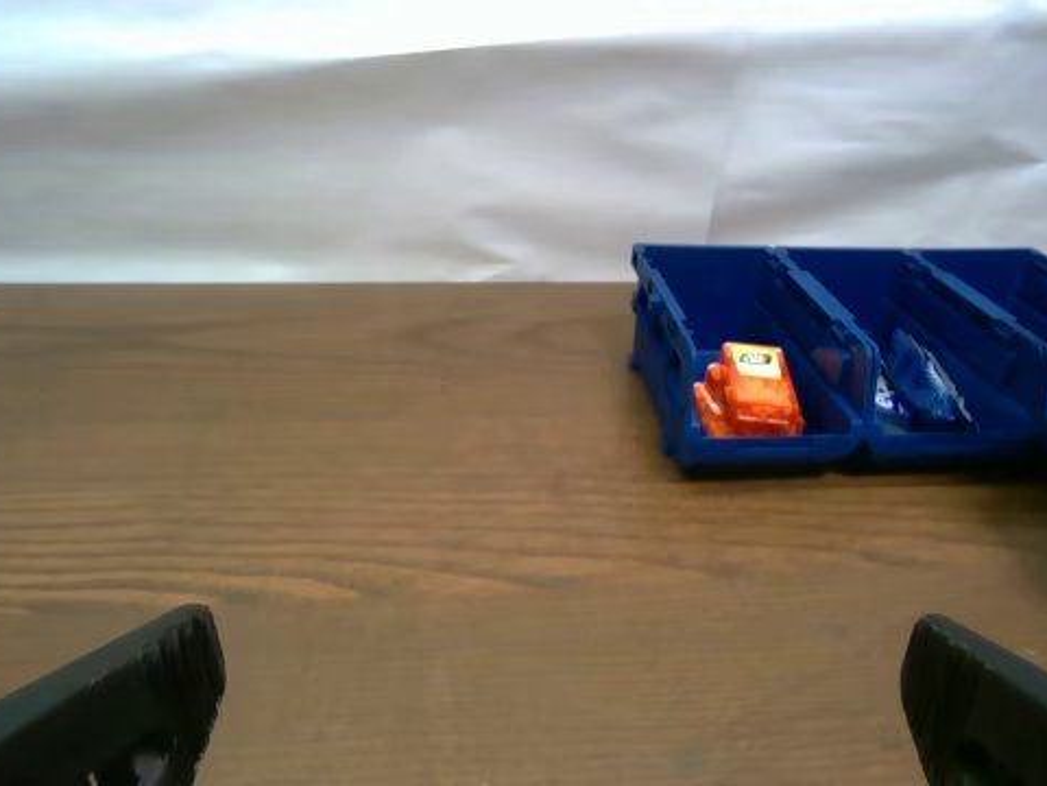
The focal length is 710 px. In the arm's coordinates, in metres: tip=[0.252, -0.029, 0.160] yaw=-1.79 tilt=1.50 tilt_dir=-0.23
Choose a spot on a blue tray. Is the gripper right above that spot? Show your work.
Blue tray: at (987, 304)
Where the gripper would land: below the image
Gap right in the image ~ 0.244 m
Gap up in the image ~ 0.334 m
Image right, in the arm's axes = (cos(yaw), sin(yaw)) = (cos(-1.79), sin(-1.79)) = (-0.217, -0.976)
Image up, in the arm's axes = (-sin(yaw), cos(yaw)) = (0.976, -0.217)
Move = gap right * image right + gap up * image up = 0.244 * (-0.217, -0.976) + 0.334 * (0.976, -0.217) = (0.273, -0.311) m
Target = tip + move = (0.252, -0.029) + (0.273, -0.311) = (0.525, -0.340) m
Length of the move = sqrt(0.273**2 + (-0.311)**2) = 0.414 m
Lined up (within 0.02 m)? 0.414 >= 0.02, so no
